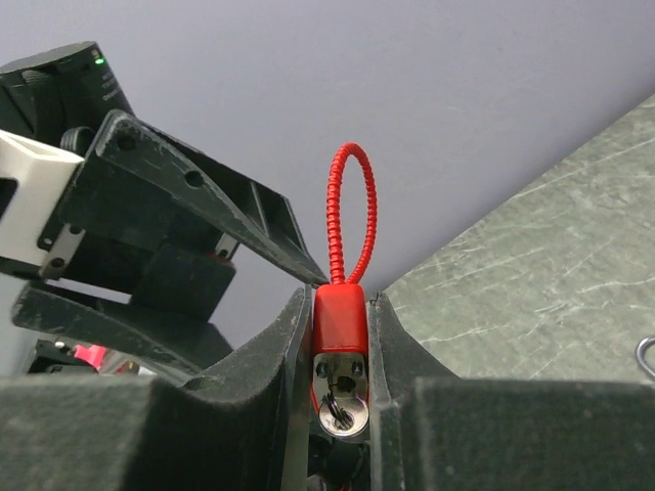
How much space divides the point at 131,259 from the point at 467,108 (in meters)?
0.557

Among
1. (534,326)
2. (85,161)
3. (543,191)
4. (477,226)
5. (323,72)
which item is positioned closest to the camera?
(85,161)

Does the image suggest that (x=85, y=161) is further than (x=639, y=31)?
No

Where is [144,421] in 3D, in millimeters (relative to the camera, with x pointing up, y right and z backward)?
(-13, -13, -33)

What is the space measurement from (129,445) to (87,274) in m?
0.224

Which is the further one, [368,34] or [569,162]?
[569,162]

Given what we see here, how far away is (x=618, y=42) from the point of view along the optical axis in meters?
0.625

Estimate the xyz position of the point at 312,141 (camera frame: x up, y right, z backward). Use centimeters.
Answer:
(15.1, -2.0, -64.8)

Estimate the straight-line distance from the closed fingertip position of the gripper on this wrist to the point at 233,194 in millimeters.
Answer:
122

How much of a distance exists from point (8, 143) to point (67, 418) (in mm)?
211

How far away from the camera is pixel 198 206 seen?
0.213 meters

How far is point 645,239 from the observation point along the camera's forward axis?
49.5 cm

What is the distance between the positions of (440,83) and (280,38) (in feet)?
0.756

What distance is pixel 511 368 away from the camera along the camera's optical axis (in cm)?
50.7

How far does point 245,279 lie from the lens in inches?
29.71

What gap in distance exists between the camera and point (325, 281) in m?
0.210

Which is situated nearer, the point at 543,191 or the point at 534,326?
the point at 534,326

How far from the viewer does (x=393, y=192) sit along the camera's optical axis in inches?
27.73

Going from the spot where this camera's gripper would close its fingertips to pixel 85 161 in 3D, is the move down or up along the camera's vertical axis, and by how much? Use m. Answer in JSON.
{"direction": "up", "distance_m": 0.057}

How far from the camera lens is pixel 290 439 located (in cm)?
7.3

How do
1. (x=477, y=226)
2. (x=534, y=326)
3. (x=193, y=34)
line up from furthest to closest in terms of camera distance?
(x=477, y=226), (x=193, y=34), (x=534, y=326)

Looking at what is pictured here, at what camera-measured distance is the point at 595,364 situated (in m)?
0.445

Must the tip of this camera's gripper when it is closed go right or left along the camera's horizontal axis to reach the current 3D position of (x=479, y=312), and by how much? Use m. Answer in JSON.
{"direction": "right", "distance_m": 0.201}

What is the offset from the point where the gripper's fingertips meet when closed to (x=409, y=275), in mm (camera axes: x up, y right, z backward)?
(-32, 132, -586)

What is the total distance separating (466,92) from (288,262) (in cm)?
53.5

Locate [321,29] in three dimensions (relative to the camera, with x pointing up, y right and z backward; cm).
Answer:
(27.9, -0.7, -57.1)

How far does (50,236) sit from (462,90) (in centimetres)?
57.4
